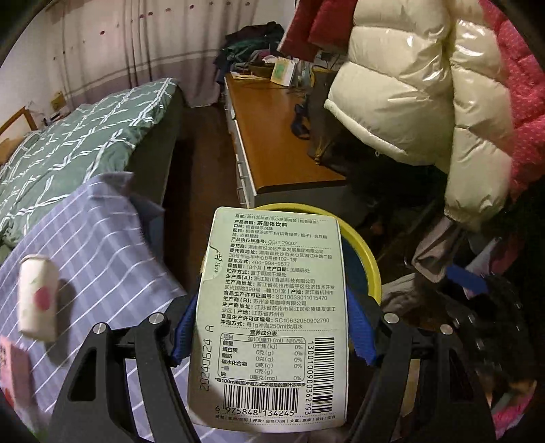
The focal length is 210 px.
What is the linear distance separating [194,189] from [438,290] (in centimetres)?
145.2

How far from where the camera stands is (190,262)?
104.9 cm

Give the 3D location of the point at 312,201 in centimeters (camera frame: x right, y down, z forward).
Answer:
(12.4, -6.9, 61.2)

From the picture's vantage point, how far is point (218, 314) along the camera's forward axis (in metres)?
0.09

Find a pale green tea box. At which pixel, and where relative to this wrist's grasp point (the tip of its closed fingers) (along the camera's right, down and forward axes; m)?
(273, 317), offset (0.001, 0.007, -0.042)

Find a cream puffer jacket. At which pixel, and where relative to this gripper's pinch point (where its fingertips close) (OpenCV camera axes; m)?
(409, 102), offset (0.186, -0.198, 0.069)

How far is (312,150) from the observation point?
0.63 meters

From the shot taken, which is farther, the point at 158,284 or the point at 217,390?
the point at 158,284

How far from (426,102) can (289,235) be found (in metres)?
0.27

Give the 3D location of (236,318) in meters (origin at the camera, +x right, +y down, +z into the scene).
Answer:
(-0.015, 0.042, 0.087)

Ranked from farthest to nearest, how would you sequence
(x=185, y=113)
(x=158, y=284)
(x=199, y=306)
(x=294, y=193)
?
1. (x=185, y=113)
2. (x=294, y=193)
3. (x=158, y=284)
4. (x=199, y=306)

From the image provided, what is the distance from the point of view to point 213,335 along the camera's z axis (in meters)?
0.08

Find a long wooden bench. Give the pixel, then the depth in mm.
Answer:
(273, 136), 715 mm

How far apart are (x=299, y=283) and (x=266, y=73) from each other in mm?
1686

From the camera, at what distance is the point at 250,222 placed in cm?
11.7

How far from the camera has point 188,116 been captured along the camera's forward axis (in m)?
2.18

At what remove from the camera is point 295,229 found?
0.380ft

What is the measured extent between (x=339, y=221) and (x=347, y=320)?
0.24 metres

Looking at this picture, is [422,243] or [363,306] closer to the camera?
[363,306]

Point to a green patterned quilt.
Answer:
(75,143)

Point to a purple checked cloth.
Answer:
(102, 239)

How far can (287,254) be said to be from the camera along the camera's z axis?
0.11 meters
